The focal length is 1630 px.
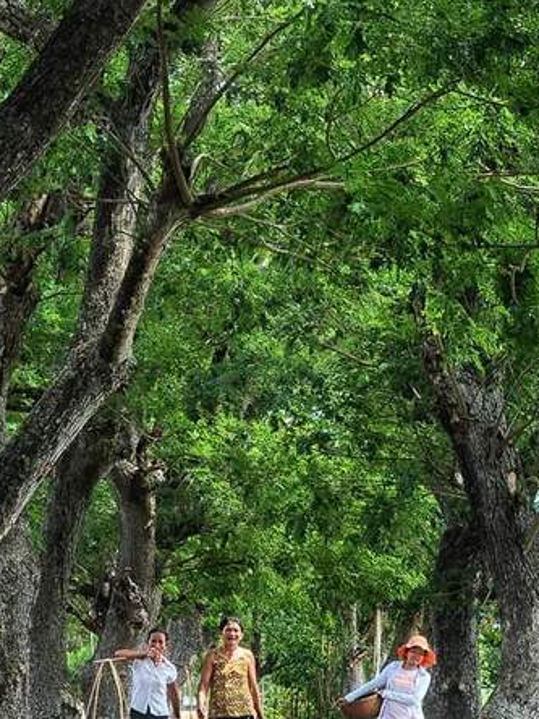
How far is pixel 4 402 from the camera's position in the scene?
1688 cm

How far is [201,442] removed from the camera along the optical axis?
983 inches

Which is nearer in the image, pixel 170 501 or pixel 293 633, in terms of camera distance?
pixel 170 501

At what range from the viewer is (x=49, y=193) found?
1729 centimetres

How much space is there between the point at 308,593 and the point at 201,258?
1700 centimetres

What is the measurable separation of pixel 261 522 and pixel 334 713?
2291cm

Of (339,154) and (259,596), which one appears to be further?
(259,596)

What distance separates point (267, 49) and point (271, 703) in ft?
185

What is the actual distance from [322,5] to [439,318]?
4.25m

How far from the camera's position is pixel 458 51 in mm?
10596

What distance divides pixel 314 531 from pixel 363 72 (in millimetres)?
14807

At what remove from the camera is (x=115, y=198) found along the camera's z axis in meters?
14.9

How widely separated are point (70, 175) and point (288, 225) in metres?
2.23

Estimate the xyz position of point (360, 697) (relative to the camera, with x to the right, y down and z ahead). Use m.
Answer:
(0.96, 3.59, 17.40)

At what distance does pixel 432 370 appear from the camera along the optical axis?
20.3 metres

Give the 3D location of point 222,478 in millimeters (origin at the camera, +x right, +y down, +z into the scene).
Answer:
(-775, 1956, 26763)

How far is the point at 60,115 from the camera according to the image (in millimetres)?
9985

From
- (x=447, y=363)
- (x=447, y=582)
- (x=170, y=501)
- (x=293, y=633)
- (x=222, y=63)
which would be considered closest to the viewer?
(x=222, y=63)

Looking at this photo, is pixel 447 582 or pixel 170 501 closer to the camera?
pixel 447 582

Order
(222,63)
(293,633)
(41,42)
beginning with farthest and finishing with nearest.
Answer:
(293,633) > (222,63) > (41,42)

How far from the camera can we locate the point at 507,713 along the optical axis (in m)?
20.9

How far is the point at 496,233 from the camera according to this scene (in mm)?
13414

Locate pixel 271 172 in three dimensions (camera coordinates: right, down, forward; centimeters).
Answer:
(1, -156, 1360)
